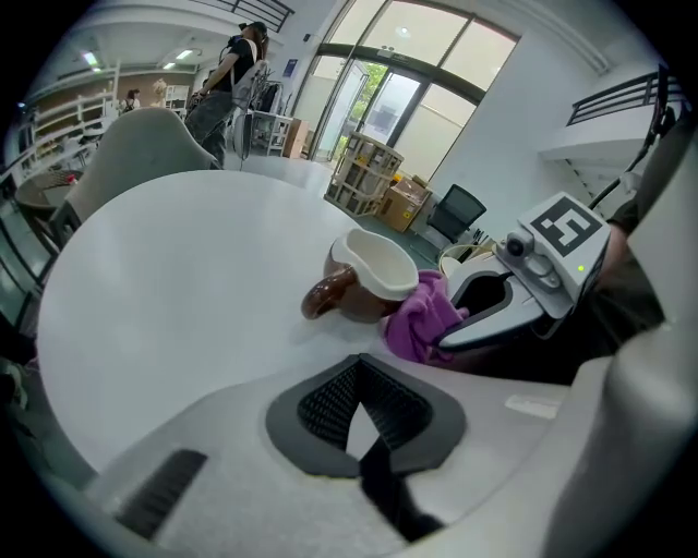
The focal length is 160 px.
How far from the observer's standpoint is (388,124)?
100.80 inches

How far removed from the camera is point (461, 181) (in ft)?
7.677

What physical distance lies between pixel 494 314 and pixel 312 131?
462.0cm

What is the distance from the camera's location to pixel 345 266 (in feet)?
0.446

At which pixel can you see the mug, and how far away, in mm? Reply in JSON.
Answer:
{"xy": [365, 279], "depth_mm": 132}

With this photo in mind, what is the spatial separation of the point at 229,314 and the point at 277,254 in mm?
101

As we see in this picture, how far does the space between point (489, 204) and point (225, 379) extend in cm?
355.4

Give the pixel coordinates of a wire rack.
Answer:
[365, 174]

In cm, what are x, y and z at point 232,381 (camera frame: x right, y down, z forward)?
(-9.7, 8.5, 9.9)

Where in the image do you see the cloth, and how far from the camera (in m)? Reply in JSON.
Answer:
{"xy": [421, 322], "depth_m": 0.147}

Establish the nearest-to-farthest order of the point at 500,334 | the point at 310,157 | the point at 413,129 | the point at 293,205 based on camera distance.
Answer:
the point at 500,334 < the point at 293,205 < the point at 413,129 < the point at 310,157

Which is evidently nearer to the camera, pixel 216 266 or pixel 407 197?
pixel 216 266

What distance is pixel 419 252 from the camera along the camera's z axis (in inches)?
88.87

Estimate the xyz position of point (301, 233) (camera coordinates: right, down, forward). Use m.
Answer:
(-0.086, -0.068, 0.256)

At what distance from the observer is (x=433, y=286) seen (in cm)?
16.0

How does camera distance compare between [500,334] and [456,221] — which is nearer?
[500,334]

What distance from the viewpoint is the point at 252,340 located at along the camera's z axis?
0.422 ft

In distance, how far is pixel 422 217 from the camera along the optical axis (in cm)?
261.4

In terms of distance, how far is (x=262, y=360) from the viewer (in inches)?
4.79

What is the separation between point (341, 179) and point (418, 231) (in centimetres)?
158.0
